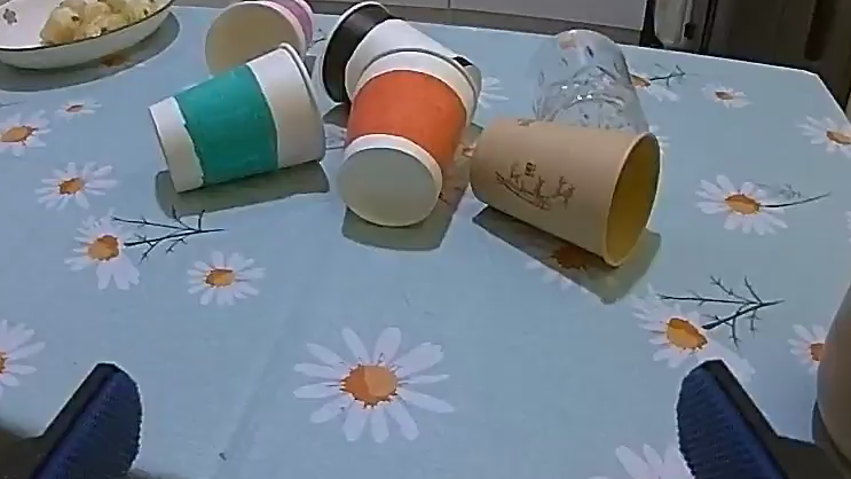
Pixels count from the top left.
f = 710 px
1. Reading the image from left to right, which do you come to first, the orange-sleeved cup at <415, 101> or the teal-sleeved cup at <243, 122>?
the teal-sleeved cup
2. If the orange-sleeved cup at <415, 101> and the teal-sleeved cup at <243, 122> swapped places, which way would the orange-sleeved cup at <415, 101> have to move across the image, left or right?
left
